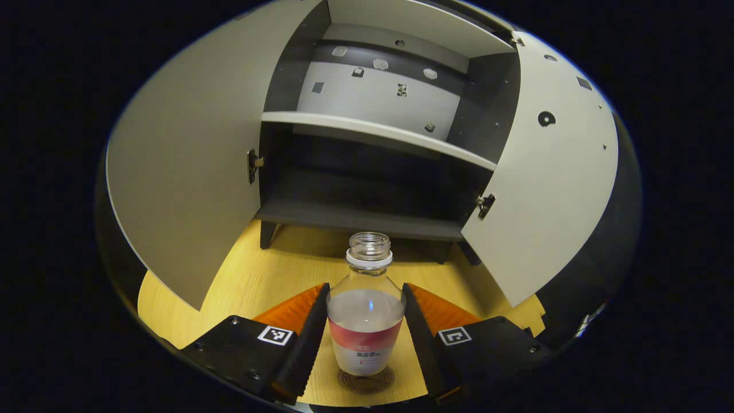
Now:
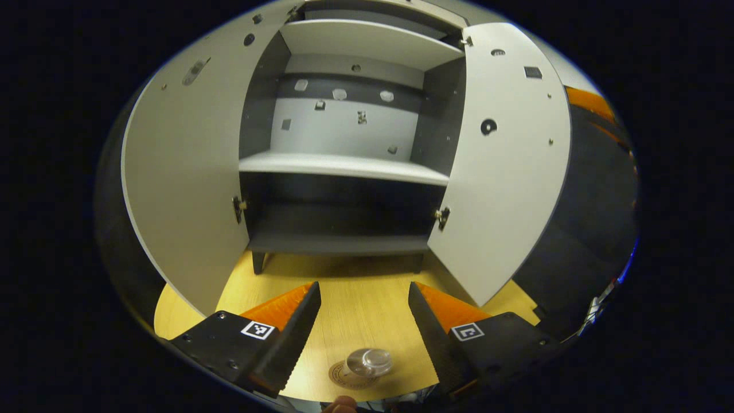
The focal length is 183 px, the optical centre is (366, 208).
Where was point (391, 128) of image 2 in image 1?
[431, 106]
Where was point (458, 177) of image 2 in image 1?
[508, 163]
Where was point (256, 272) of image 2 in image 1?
[262, 246]
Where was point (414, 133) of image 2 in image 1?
[454, 115]
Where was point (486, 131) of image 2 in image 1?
[544, 122]
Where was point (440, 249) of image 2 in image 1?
[476, 239]
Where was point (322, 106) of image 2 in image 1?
[360, 74]
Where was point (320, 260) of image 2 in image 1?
[337, 238]
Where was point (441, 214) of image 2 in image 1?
[483, 200]
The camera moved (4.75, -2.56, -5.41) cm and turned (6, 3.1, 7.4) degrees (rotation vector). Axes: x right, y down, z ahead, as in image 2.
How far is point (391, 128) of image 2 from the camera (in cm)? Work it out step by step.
Match in image 1: (431, 106)
Lens distortion: too large to triangulate
Depth by eye ≈ 56.0 cm
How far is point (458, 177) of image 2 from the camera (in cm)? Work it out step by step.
Match in image 1: (508, 163)
Lens distortion: too large to triangulate
Depth by eye ≈ 32.8 cm
